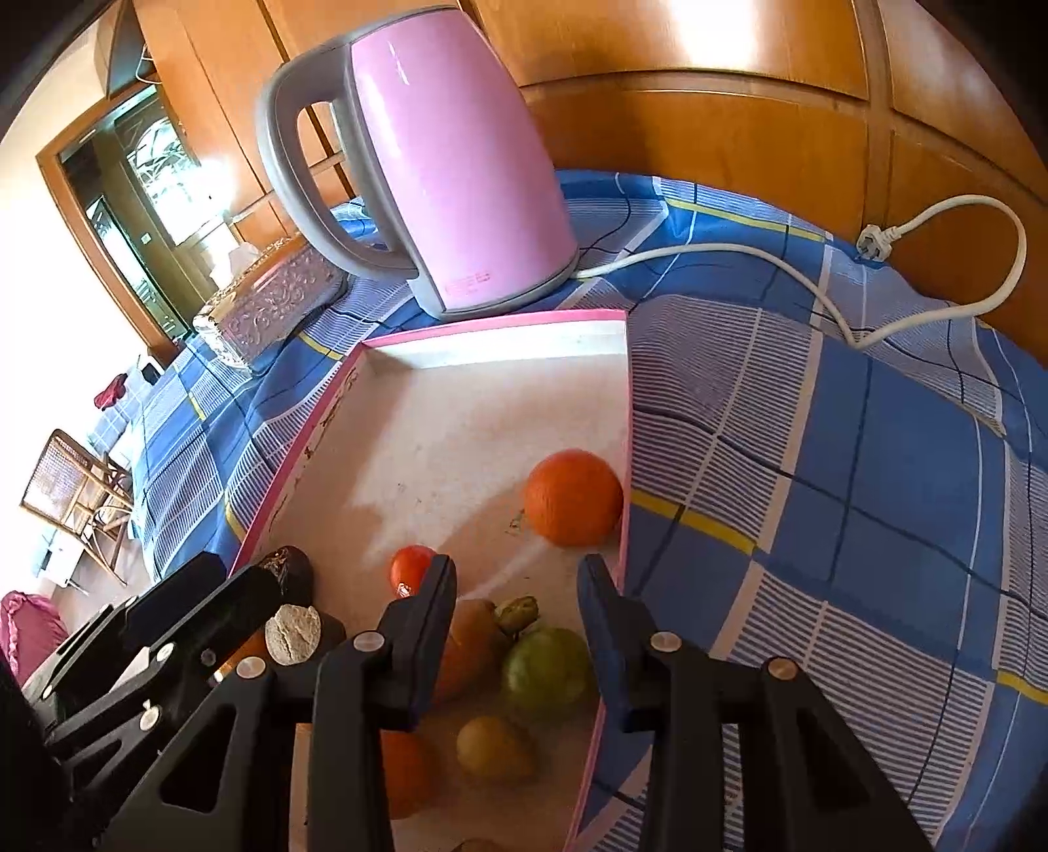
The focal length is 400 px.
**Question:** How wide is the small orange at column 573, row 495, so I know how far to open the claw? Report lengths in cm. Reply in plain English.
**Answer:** roughly 3.7 cm

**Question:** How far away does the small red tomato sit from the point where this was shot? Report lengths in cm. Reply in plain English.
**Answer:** Maybe 15.2 cm.

